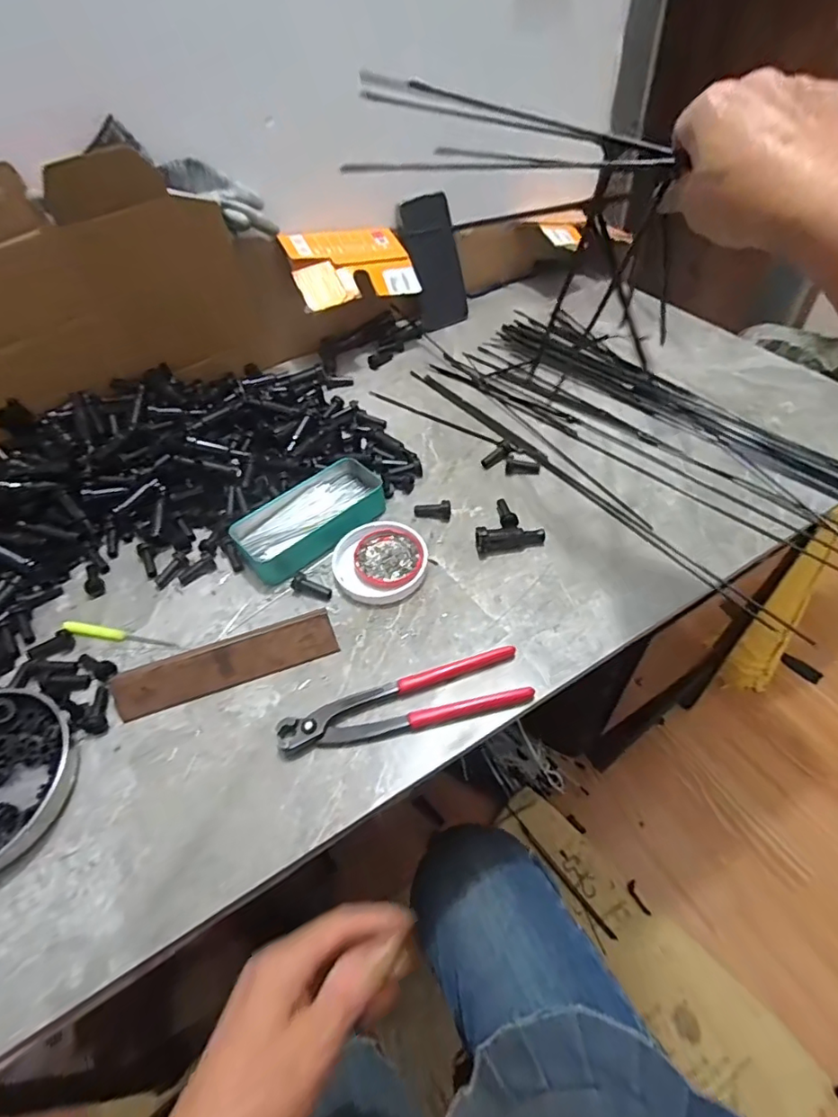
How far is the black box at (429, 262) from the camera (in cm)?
78.8
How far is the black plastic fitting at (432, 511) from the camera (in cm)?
56.6
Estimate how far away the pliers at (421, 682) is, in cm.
43.2
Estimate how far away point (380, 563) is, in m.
0.512
